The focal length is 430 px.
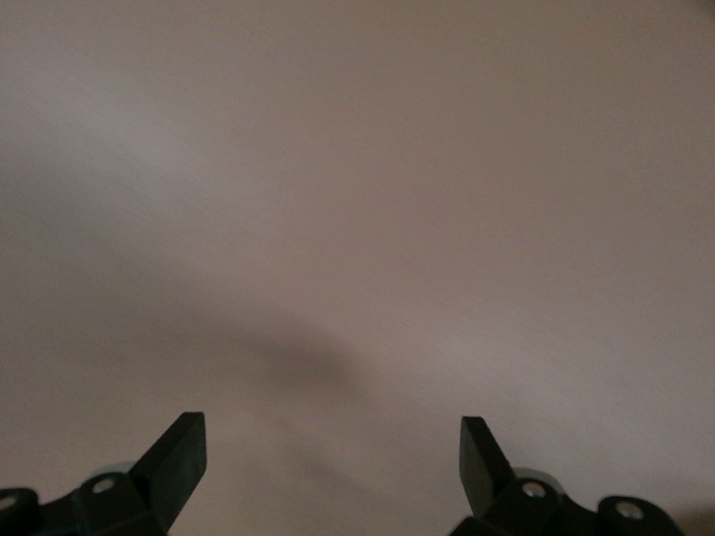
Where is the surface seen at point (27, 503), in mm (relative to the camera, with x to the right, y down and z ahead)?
(-74, 51, 96)

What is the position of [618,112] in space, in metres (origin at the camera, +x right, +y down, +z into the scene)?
(0.146, -0.091, 0.243)

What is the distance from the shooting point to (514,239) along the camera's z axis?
0.23m

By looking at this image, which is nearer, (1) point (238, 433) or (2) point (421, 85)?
(1) point (238, 433)

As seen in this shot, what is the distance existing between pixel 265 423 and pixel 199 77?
0.17 metres

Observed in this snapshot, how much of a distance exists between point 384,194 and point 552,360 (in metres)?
0.12

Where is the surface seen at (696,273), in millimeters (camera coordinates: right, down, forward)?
(191, 0, 244)

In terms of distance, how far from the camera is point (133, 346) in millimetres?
203

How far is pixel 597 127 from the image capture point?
0.24 m

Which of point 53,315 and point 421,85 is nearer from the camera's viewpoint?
point 53,315

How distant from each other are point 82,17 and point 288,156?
119 millimetres

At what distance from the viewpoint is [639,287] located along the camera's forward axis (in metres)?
0.24

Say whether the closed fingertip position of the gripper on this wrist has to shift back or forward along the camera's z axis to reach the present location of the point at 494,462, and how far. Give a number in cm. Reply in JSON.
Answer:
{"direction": "back", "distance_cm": 4.5}

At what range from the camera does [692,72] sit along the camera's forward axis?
0.25 meters

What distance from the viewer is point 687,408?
0.24 metres

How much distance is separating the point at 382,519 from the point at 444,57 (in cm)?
24.1

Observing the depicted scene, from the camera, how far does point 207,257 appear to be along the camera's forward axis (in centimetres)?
20.9

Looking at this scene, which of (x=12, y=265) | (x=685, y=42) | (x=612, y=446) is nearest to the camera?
(x=12, y=265)

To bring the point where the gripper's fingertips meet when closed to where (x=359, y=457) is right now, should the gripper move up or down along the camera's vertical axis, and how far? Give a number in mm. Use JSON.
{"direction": "down", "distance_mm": 29}

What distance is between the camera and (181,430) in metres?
0.13

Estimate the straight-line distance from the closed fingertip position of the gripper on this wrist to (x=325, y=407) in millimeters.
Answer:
49

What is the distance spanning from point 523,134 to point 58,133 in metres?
0.23

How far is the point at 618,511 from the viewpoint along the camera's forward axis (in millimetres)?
96

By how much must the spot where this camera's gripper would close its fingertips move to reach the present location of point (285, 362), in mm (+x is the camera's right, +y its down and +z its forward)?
(-26, -19, 47)

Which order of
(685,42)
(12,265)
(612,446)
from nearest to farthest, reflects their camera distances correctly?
1. (12,265)
2. (612,446)
3. (685,42)

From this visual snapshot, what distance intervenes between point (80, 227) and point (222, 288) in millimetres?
72

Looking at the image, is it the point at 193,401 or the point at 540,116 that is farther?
the point at 540,116
